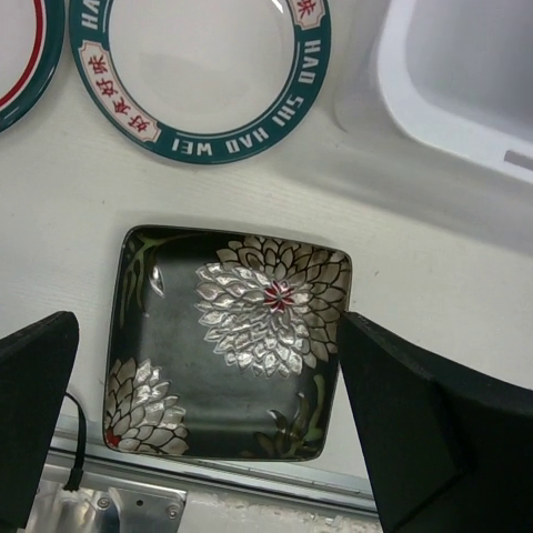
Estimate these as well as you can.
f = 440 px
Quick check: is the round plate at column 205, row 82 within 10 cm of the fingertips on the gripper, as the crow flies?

nope

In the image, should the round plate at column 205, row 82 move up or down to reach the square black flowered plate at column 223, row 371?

down

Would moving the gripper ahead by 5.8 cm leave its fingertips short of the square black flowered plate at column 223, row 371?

yep

